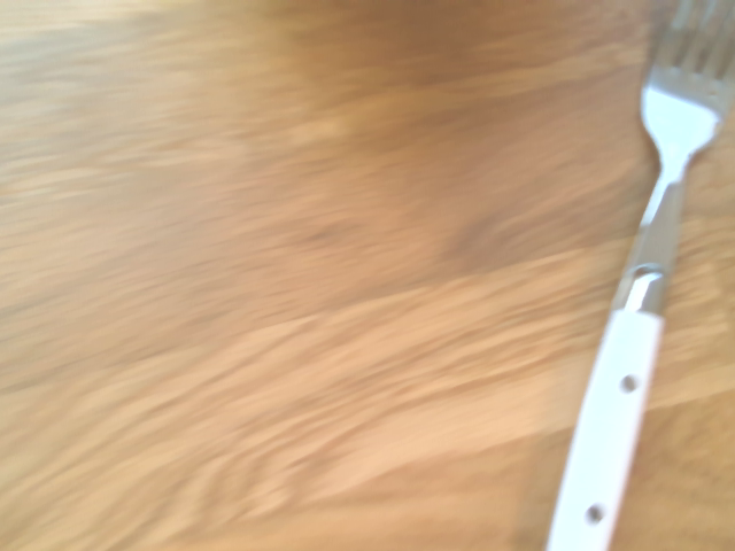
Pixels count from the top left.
Let me know the depth of the point at (x=449, y=393). I need it in cm. Roughly is fine. 20 centimetres
distance the point at (x=84, y=239) and the point at (x=617, y=29)
I need it in cm. Roughly is fine. 17 centimetres
please estimate depth for the point at (x=56, y=401)
I need it in cm. Roughly is fine. 19 centimetres
How far is the point at (x=84, y=239) from me, looking through this camera? I need it in cm. Roughly is fine. 20 centimetres
Report the depth value at the point at (x=575, y=88). I need it in cm. Roughly is fine. 21 centimetres
Distance of the point at (x=617, y=29) from the lens? I need it in cm. Roughly is fine. 21 centimetres
Looking at this photo, what's the depth of the point at (x=10, y=377)? I need it in cm. Roughly is fine. 19 centimetres
Estimate how far from the lens the point at (x=215, y=392) is. I need it in cm. Roughly is fine. 20 centimetres
